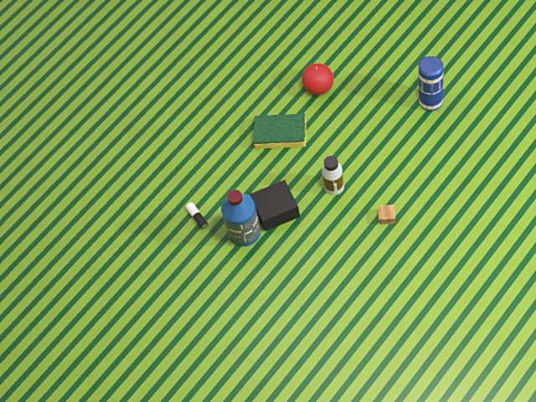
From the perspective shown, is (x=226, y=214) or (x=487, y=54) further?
(x=487, y=54)

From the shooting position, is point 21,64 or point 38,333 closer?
point 38,333

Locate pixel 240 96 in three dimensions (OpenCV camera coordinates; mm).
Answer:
(-62, -237, 2662)

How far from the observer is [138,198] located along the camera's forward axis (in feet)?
8.358

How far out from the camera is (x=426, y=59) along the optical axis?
2.485 m

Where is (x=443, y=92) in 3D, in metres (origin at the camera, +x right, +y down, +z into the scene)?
(0.390, -0.241, 2.600)

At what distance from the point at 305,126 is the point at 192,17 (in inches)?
17.67

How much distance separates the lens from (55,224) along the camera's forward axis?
8.325 ft

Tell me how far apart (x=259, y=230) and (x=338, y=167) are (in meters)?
0.213

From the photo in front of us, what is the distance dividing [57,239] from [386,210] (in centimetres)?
70.8

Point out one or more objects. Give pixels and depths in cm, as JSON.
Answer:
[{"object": "battery", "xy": [197, 215], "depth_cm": 248.5}]

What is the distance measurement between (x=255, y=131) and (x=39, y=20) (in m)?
0.670

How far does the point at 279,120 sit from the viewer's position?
101.68 inches

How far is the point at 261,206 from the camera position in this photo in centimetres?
244.7

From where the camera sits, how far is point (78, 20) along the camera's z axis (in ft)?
9.336

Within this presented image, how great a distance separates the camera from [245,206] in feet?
7.751

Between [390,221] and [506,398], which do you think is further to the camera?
[390,221]

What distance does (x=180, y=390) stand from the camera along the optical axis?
2.295 metres
